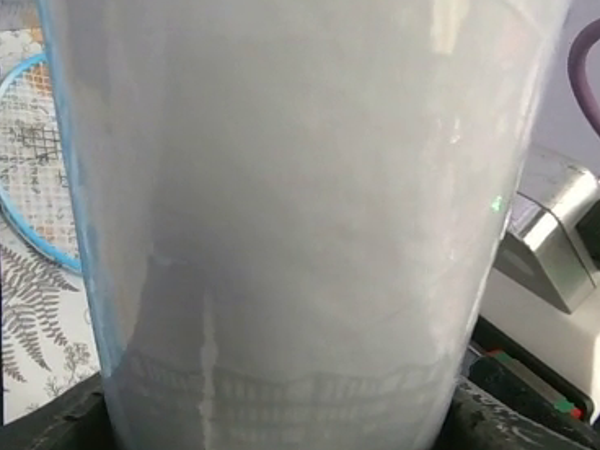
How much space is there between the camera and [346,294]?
7.5cm

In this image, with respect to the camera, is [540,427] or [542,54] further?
[540,427]

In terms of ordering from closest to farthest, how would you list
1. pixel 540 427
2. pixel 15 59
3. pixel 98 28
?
1. pixel 98 28
2. pixel 540 427
3. pixel 15 59

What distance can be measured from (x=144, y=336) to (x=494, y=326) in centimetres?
12.7

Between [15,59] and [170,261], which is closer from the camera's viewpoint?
[170,261]

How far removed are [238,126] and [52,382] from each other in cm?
39.8

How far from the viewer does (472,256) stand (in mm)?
83

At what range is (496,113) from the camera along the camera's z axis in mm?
71

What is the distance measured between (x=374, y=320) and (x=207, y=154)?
0.029 metres

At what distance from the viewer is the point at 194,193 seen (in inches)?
2.69

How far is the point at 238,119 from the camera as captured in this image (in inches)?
2.50

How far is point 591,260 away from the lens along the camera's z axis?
0.491 ft

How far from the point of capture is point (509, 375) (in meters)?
0.168

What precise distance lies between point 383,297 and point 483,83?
2.6cm

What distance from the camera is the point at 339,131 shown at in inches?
2.54

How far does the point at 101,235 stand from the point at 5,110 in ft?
1.638

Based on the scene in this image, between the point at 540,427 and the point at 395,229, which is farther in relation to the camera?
the point at 540,427

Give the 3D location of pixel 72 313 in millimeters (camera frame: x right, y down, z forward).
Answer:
(-163, 64, 447)

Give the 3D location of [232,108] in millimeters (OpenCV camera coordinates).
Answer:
(-7, -11, 63)

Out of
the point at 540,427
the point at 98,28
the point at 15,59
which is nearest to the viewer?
the point at 98,28

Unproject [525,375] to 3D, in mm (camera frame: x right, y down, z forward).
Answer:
(61, 40, 168)

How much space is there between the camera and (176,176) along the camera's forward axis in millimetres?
68

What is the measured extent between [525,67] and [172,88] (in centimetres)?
3.7
